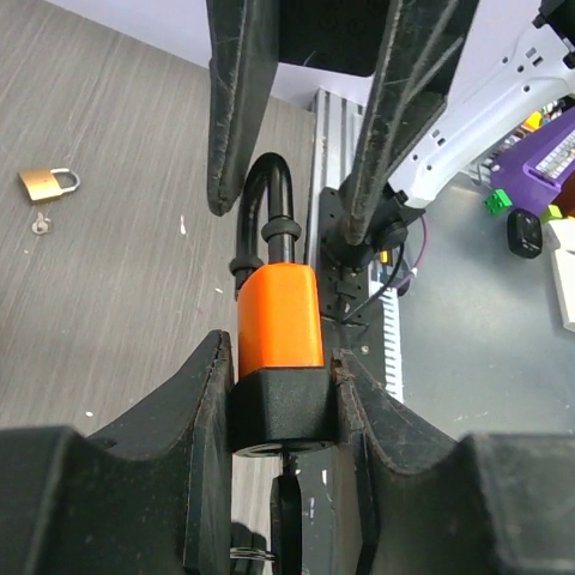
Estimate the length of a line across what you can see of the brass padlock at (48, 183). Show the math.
Real size: about 5.7 cm
Opposite edges: (25, 187), (78, 178)
Apparent size = sqrt((78 - 25)^2 + (187 - 178)^2) = 54 px
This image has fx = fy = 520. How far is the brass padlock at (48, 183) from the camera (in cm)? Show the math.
Depth = focal length * real size / apparent size = 520 * 5.7 / 54 = 54.9 cm
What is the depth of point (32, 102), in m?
0.591
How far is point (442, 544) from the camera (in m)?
0.042
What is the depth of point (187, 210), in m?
0.609
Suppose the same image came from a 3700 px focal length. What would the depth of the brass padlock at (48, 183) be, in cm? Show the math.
Depth = focal length * real size / apparent size = 3700 * 5.7 / 54 = 390.6 cm
